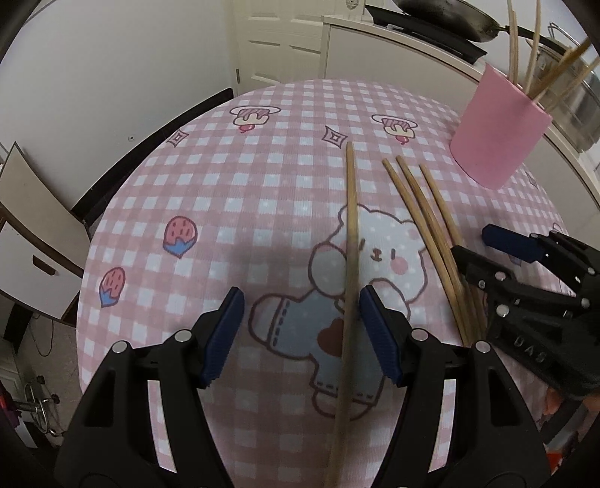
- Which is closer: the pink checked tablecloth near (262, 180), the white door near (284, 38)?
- The pink checked tablecloth
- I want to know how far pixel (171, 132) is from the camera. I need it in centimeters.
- 120.9 cm
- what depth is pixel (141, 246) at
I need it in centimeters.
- 13.2 cm
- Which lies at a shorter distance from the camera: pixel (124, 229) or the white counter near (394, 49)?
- Pixel (124, 229)
